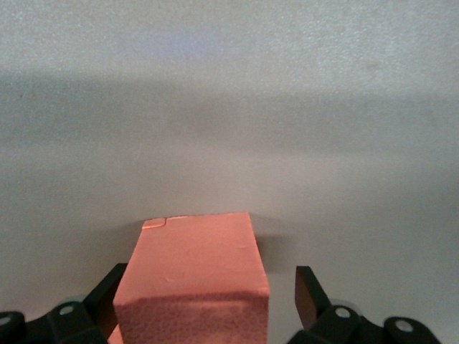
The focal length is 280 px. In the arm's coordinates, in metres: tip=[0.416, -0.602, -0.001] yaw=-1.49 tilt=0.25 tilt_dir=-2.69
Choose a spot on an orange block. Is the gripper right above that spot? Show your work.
Orange block: pixel (193, 276)
Going straight down, the gripper lands at: (213, 271)
Offset right in the picture ≈ -0.009 m
Offset up in the picture ≈ 0.038 m
Picture right, in the arm's axes = (cos(yaw), sin(yaw)) = (cos(-1.49), sin(-1.49)) = (0.081, -0.997)
Picture up, in the arm's axes = (-sin(yaw), cos(yaw)) = (0.997, 0.081)
Move = offset right × picture right + offset up × picture up = -0.009 × (0.081, -0.997) + 0.038 × (0.997, 0.081) = (0.037, 0.012) m
Target = tip + move = (0.416, -0.602) + (0.037, 0.012) = (0.453, -0.590) m
Distance to move = √(0.037² + 0.012²) = 0.039 m
Lined up (within 0.02 m)? 0.039 ≥ 0.02, so no
